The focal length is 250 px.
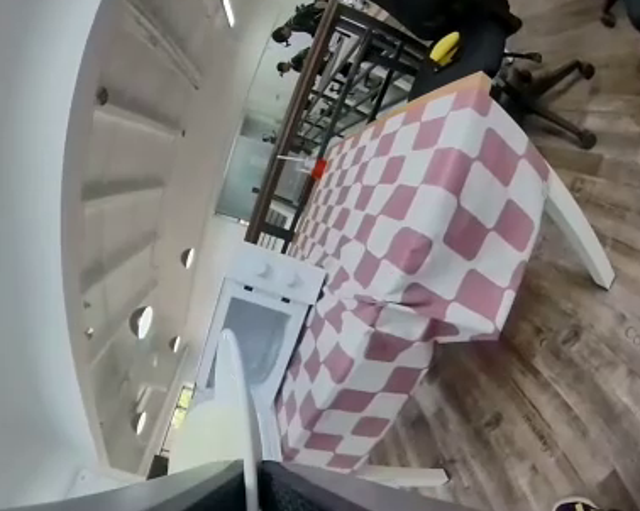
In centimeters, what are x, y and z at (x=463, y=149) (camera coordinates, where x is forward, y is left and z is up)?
(38.4, -21.4, 16.4)

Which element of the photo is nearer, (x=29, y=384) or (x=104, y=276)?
(x=29, y=384)

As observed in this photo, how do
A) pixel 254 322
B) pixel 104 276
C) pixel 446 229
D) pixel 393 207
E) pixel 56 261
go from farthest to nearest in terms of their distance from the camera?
pixel 104 276 → pixel 56 261 → pixel 254 322 → pixel 393 207 → pixel 446 229

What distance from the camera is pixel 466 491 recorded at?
0.675 m

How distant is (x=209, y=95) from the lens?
437.2cm

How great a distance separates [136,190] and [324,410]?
188.72 inches

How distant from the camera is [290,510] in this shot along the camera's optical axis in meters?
0.059

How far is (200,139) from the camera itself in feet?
14.916

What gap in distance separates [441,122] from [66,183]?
1779 mm

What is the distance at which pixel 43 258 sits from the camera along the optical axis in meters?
1.098

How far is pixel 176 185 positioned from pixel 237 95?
2.037 metres

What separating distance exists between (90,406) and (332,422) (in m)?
2.754

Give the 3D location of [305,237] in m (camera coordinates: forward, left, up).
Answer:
(1.110, 0.059, 0.076)

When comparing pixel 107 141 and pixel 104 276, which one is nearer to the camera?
pixel 107 141

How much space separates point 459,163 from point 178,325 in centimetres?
560.8

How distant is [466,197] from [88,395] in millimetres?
3006

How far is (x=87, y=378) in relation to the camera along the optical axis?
5.057 ft

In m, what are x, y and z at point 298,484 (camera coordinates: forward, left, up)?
(0.064, 0.003, -0.076)

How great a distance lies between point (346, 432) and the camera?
0.496 meters

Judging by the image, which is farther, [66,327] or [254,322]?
[66,327]

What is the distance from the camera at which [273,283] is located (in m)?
0.627

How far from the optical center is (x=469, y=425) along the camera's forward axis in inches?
33.18

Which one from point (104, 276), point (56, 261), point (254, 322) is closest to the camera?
point (254, 322)
